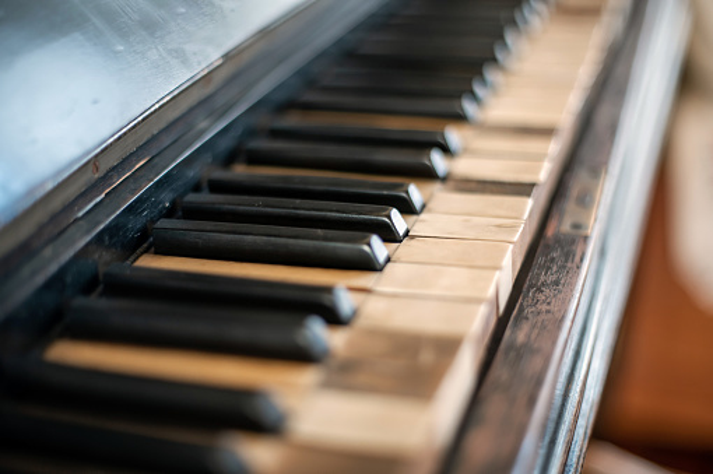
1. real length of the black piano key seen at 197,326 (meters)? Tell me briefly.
0.087 metres.
